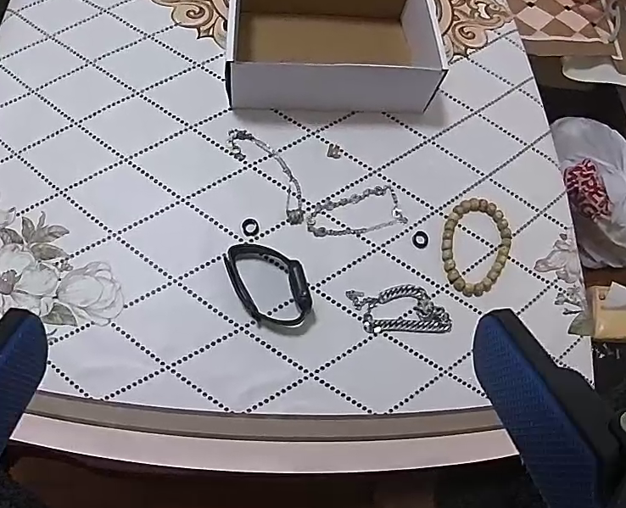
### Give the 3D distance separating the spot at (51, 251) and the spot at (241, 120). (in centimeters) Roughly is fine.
Roughly 20cm.

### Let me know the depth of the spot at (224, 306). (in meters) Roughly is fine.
Its depth is about 0.40m.

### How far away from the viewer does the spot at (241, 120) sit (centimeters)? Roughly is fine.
Roughly 44cm.

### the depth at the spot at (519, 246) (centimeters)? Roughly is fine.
Close to 44cm.

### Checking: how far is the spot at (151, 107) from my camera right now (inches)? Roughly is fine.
Close to 17in.

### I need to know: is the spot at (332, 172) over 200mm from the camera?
Yes

